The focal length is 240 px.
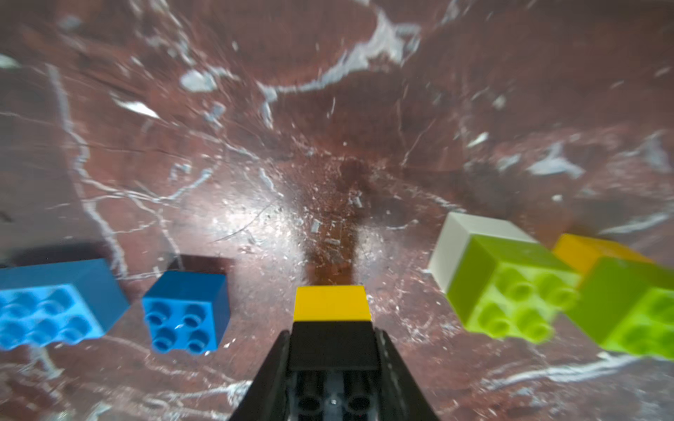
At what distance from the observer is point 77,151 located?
10.2 centimetres

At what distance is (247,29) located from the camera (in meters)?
0.087

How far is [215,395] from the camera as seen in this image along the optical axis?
0.557 feet

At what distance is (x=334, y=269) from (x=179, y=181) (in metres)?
0.085

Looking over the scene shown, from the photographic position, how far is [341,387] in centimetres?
7.5

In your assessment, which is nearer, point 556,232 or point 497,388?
point 556,232

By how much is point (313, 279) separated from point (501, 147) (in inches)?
4.28

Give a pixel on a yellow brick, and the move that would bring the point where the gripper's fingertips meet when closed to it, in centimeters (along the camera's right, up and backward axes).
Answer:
[330,302], offset (-0.1, 1.3, -0.4)

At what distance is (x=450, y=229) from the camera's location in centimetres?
11.3

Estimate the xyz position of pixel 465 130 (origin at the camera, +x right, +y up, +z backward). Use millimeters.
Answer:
(57, 31, -102)

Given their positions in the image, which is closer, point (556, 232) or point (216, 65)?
point (216, 65)

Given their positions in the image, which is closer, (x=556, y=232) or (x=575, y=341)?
(x=556, y=232)

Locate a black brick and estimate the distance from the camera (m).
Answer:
(334,346), 0.081 m

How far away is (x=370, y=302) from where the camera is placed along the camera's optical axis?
13.9 centimetres

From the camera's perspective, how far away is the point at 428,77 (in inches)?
3.69

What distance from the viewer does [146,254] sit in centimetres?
12.4

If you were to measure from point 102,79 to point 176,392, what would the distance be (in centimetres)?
18.7

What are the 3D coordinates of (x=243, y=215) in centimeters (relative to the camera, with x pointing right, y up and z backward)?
(-4.3, -0.4, -11.5)

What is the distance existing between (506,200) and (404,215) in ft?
0.163
